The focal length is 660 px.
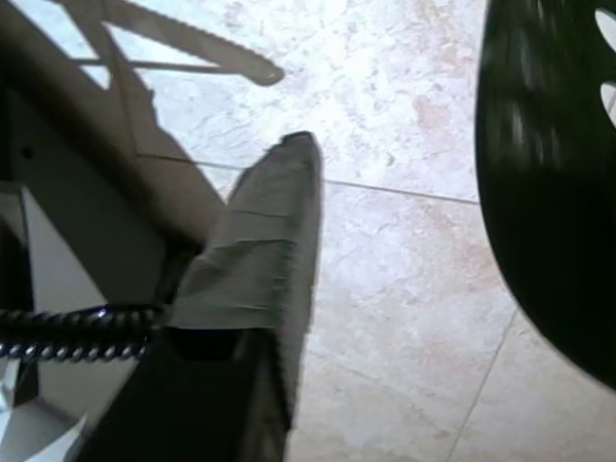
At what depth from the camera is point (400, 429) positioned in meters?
0.869

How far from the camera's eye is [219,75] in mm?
492

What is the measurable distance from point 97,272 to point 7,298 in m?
0.061

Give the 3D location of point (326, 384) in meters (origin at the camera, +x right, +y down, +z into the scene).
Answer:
(0.025, 0.180, 0.804)

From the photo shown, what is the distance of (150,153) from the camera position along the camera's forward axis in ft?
1.838

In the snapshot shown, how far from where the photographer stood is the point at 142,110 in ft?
1.730

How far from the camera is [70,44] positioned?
0.490 metres

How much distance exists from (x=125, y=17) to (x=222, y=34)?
0.215 ft

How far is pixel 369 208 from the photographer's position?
1.890ft

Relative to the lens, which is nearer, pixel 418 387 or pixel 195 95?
pixel 195 95

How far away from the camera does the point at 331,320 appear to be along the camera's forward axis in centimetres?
70.3

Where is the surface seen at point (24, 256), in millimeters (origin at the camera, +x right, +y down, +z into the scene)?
(-171, 14, 436)

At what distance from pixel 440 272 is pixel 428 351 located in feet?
0.441

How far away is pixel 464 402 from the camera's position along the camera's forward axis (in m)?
0.799

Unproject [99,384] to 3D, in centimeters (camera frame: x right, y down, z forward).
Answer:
(-12.2, 9.1, 42.6)

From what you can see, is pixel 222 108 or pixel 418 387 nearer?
pixel 222 108

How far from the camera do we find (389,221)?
0.584 m

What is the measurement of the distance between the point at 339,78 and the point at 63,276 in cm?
22.7

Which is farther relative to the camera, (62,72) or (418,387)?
(418,387)

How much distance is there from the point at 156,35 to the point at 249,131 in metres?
0.101

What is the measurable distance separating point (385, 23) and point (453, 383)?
1.550 ft
